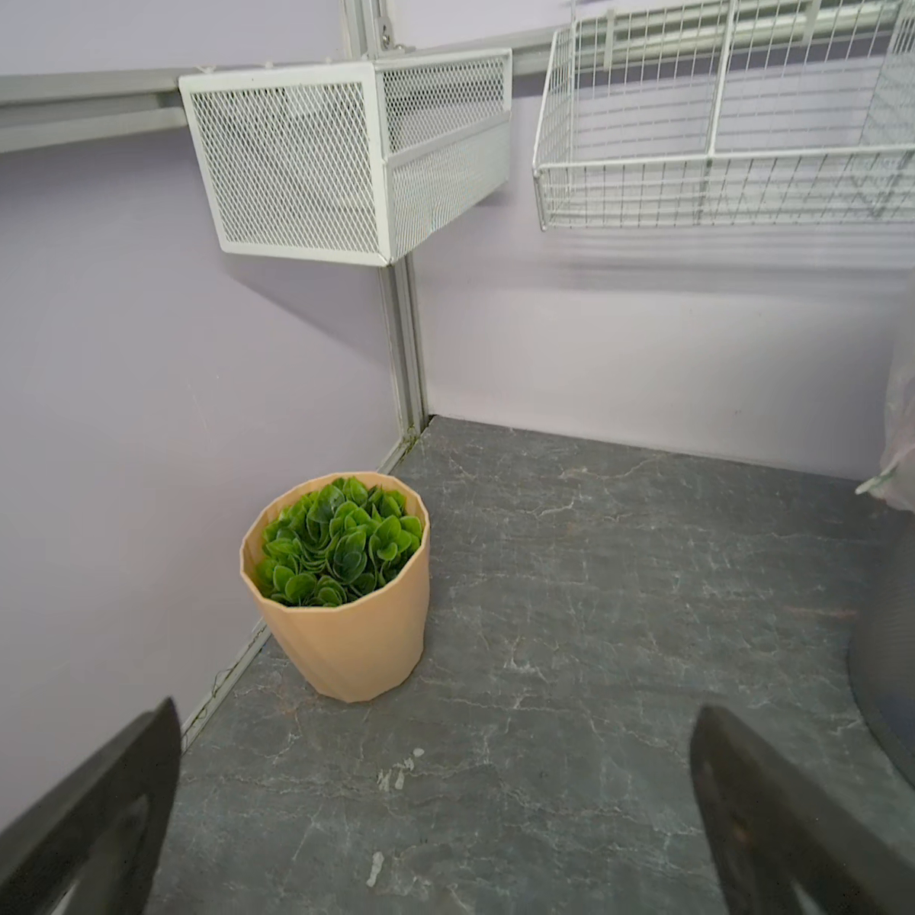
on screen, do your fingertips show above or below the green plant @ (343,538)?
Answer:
Below
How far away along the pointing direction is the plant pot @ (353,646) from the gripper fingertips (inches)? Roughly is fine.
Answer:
8 inches
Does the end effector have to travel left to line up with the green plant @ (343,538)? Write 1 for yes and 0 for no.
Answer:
1
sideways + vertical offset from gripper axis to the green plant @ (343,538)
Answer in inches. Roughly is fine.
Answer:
Left 2 inches / down 5 inches
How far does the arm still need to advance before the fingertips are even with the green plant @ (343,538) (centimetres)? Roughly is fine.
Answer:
24 centimetres
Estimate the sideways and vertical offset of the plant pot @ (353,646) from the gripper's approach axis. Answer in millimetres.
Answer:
Left 42 millimetres / down 177 millimetres
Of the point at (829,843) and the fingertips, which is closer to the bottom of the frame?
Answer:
The point at (829,843)
